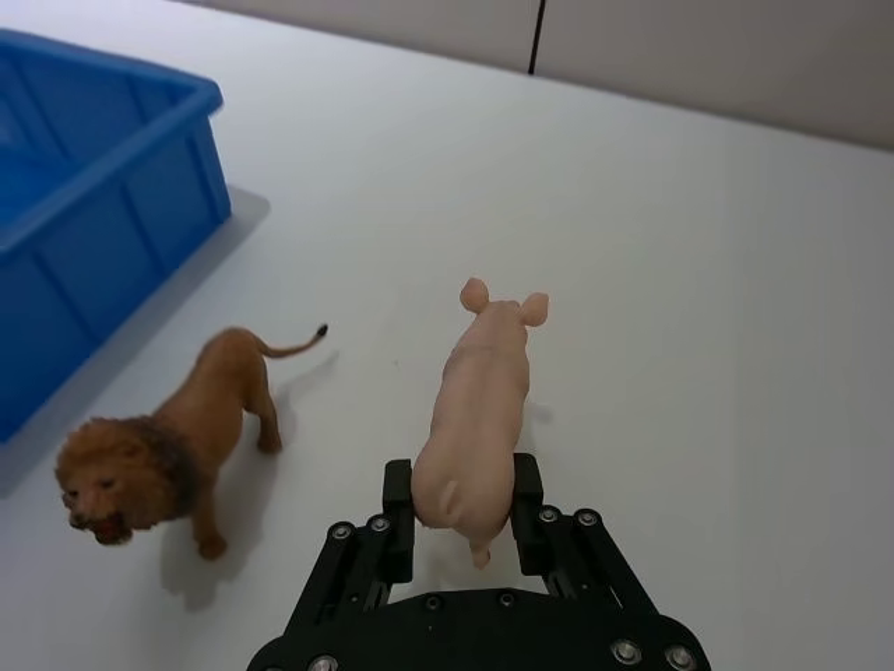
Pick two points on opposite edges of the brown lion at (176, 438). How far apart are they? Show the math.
Real size: about 7.9 cm
Opposite edges: (117, 544), (239, 327)
Size in pixels = sqrt((239 - 117)^2 + (544 - 327)^2) = 249 px
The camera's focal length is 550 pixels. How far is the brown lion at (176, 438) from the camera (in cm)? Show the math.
Depth = focal length * real size / size in pixels = 550 * 7.9 / 249 = 17.4 cm
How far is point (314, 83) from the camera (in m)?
0.42
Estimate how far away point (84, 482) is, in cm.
13.9
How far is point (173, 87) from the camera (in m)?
0.27
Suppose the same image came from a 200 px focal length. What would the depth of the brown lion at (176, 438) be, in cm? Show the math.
Depth = focal length * real size / size in pixels = 200 * 7.9 / 249 = 6.3 cm
